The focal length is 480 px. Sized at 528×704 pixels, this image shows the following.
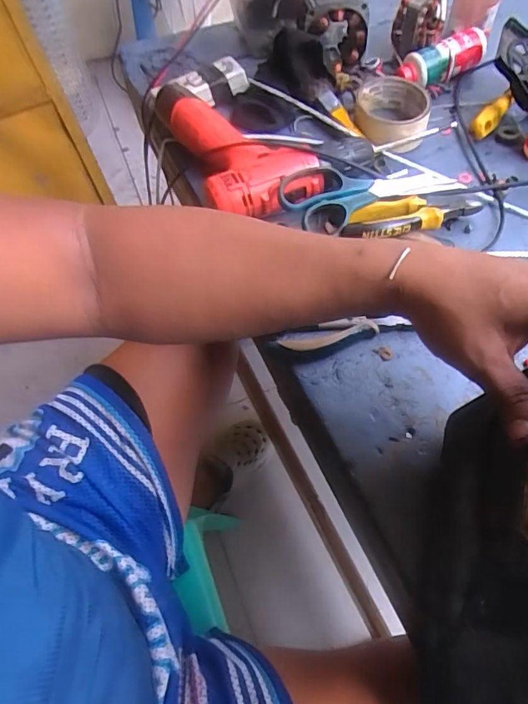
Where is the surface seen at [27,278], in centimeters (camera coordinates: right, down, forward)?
(-14.1, -4.3, 32.3)

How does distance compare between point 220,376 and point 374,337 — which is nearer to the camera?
point 374,337

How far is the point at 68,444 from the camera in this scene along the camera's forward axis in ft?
1.677

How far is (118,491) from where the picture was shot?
499mm

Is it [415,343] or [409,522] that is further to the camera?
[415,343]

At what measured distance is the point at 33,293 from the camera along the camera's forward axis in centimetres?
32.9

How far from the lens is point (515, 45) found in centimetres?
56.2

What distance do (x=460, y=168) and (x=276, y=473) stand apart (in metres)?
0.724

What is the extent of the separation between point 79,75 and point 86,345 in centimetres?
93.8

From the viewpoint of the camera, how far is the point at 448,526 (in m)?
0.304

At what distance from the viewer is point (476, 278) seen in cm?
26.0

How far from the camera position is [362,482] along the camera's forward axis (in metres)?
0.376

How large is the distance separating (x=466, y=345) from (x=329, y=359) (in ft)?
0.585

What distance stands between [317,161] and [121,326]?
0.259m

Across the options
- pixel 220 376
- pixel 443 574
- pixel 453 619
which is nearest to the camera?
pixel 453 619

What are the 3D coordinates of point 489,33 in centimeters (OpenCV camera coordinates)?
(30.8, -42.7, 63.9)

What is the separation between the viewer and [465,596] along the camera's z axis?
26.2 cm

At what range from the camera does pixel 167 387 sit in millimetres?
577

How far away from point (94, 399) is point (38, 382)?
748mm

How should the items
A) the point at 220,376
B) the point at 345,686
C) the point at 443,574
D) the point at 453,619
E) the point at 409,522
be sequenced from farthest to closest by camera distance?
the point at 220,376, the point at 345,686, the point at 409,522, the point at 443,574, the point at 453,619

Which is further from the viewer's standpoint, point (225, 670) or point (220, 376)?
point (220, 376)

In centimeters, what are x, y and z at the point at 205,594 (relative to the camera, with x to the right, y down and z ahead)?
(-6.6, 29.0, 55.9)

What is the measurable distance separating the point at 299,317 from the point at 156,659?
0.317 m
